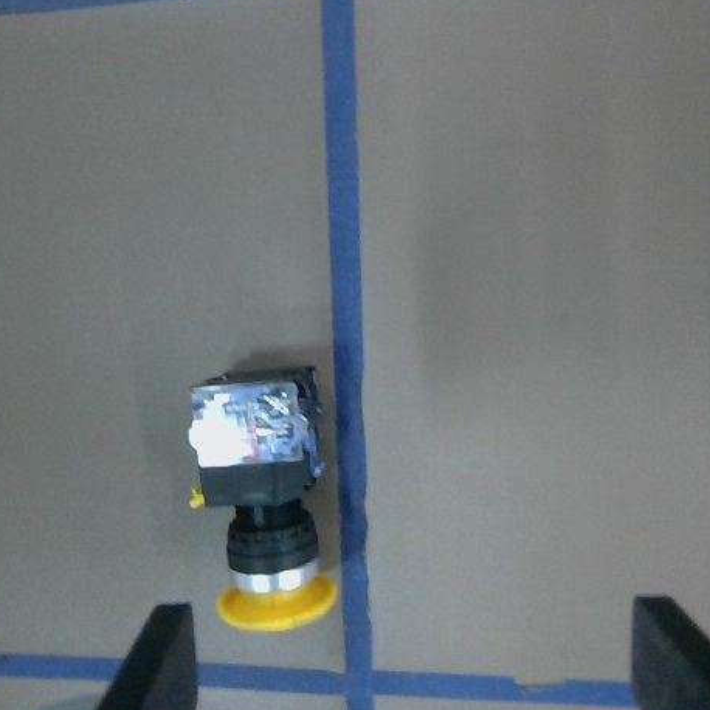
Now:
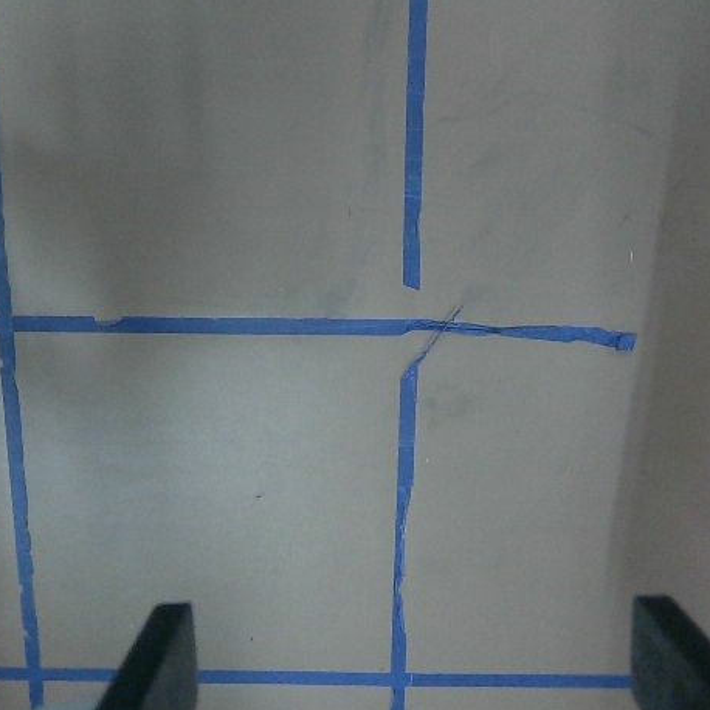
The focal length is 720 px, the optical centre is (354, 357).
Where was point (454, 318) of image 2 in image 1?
out of view
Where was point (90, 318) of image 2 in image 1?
[512, 684]
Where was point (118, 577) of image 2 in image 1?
out of view
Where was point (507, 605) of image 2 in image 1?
out of view
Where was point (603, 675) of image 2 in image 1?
out of view
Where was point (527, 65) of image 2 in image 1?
out of view
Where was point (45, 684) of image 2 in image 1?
out of view
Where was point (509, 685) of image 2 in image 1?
out of view
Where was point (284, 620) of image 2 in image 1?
out of view
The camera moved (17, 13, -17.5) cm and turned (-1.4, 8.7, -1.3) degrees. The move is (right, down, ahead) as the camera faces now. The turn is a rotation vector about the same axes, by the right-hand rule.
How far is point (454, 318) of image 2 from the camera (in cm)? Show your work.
Same point in image 1: out of view, so can't triangulate
Depth by eye ≈ 42.7 cm
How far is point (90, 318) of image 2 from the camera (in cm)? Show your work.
Same point in image 1: (512, 684)
Lens distortion: small
With the camera's turn undone = (512, 684) rotated by (1.4, -8.7, 1.3) degrees = (392, 659)
Parallax in y = 659 − 318 = 341 px
Pixels from centre = 659 − 357 = 302 px
Depth = (focal length × move down − pixels from centre × move ahead) ÷ parallax = (720 × 13 − 302 × (-17.5)) ÷ 341 = (9360 − (-5285)) ÷ 341 = 14645 ÷ 341 = 42.9 cm
